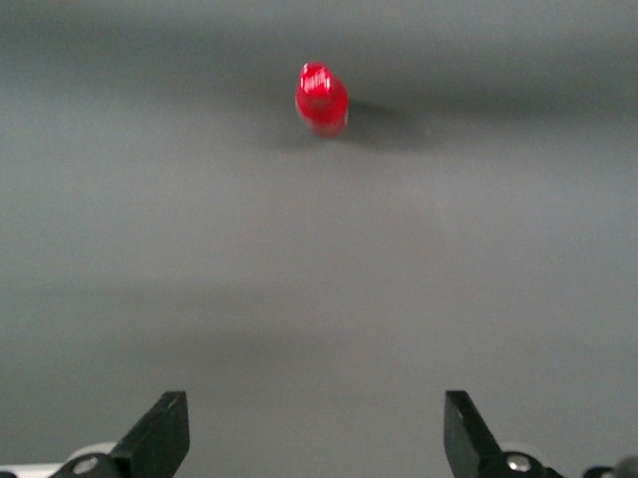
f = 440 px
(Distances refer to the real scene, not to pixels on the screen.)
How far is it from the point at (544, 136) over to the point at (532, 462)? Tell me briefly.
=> I get 50.8 cm.
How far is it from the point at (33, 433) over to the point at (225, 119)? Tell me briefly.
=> I get 49.4 cm.
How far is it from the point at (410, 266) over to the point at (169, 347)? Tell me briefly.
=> I get 32.7 cm.
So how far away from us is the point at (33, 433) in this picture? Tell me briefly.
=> Close to 59.4 cm.
